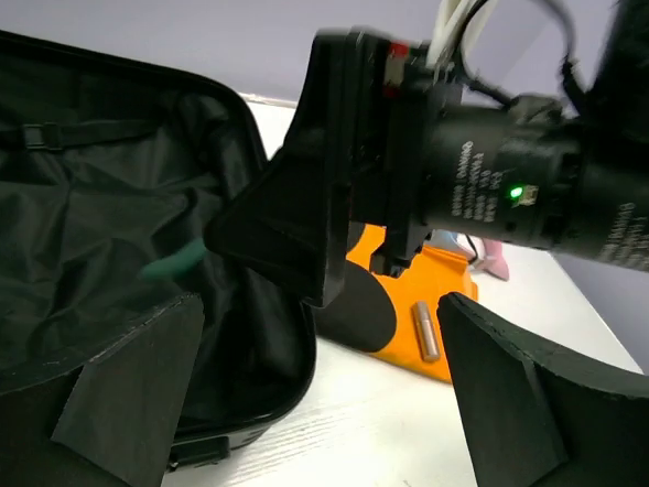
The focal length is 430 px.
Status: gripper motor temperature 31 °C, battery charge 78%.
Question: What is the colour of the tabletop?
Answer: White

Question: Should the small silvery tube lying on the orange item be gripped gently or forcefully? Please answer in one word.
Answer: Gently

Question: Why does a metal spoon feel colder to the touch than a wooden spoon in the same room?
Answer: Metal conducts heat away from the hand faster than wood does.

Question: The spot at (287, 103) — depth?
Answer: About 79.4 centimeters from the camera.

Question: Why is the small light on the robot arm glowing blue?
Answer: The light is green, not blue.

Question: If you stretched a string from the spot at (195, 112) straight to the small metal cylinder at (425, 331), how long would it be?
Answer: roughly 39.1 centimeters

Question: From where this photo was taken, how far away is the small metal cylinder at (425, 331)?
Answer: Estimated at 52.6 centimeters.

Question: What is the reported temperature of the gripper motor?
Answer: 31 °C

